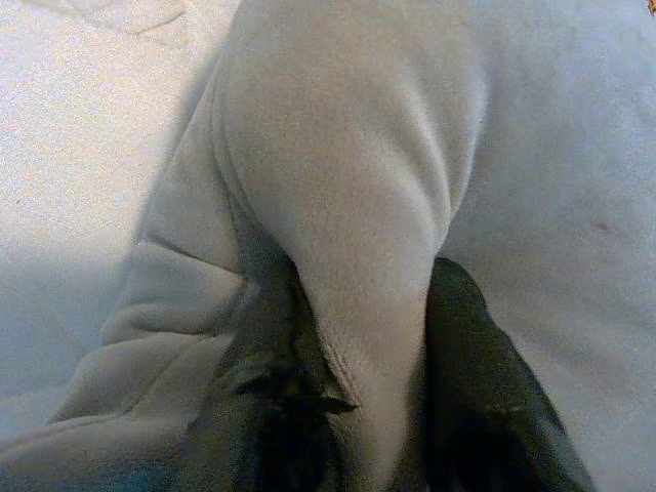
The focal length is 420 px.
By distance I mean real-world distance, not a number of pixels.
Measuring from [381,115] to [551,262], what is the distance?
50 mm

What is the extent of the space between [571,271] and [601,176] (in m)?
0.021

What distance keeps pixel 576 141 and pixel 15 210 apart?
138 millimetres

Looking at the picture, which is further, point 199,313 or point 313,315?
point 199,313

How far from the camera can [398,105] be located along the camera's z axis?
0.233 feet

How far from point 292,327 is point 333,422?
0.015 m

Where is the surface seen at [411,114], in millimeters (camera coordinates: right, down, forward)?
(15, -22, 71)

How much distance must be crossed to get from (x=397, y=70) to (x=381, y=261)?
1.34 inches

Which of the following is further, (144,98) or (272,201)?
(144,98)

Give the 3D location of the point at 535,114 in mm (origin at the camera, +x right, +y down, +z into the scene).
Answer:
(42, -25, 82)

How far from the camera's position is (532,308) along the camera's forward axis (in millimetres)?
87

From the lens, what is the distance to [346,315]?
0.065 metres

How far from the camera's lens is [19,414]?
96mm

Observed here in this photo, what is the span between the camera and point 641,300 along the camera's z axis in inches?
3.39

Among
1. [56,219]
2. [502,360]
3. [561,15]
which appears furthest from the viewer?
[56,219]

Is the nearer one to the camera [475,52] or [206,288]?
[475,52]

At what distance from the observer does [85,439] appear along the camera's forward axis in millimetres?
70

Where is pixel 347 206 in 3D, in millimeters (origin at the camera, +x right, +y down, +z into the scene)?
(3, -6, 68)

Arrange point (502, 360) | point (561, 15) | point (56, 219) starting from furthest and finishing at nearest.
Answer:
point (56, 219) > point (561, 15) > point (502, 360)

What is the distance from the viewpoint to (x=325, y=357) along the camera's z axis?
62 mm

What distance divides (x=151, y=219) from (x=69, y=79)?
5.3cm

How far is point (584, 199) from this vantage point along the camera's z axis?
87mm

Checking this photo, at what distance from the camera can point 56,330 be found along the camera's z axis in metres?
0.107
